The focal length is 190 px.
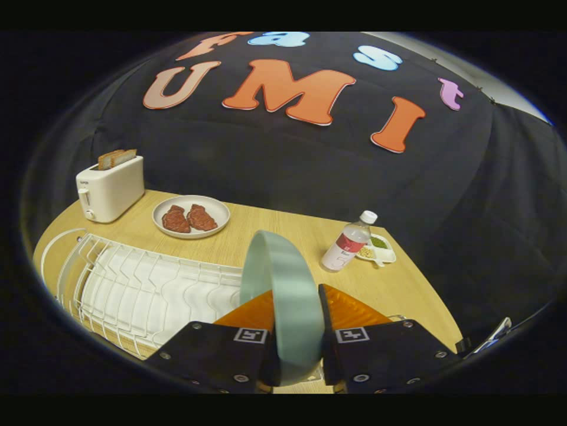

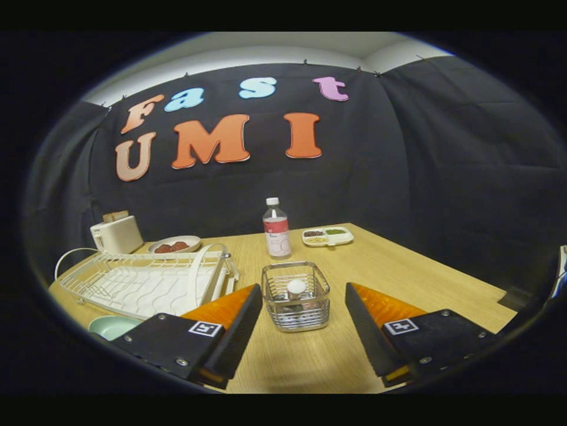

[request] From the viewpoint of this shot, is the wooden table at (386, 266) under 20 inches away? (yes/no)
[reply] Yes
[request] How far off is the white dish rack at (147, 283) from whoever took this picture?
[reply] 13.8 inches
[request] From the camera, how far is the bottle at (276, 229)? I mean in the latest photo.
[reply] 18.5 inches
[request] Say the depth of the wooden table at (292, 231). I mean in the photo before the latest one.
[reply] 21.0 inches
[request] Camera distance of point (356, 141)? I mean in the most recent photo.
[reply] 30.2 inches
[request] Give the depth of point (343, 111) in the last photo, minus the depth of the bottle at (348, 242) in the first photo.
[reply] 14.8 inches
